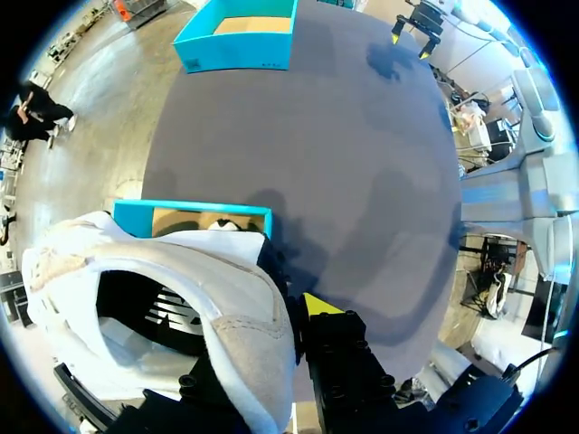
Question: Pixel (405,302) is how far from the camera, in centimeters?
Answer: 44 cm

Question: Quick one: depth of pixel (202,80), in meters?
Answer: 0.39 m

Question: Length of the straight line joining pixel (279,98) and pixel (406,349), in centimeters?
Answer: 86 cm

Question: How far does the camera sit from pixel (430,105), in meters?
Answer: 0.46 m

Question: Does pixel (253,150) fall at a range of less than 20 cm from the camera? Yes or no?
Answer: no

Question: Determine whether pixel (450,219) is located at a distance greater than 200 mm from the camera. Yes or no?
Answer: yes

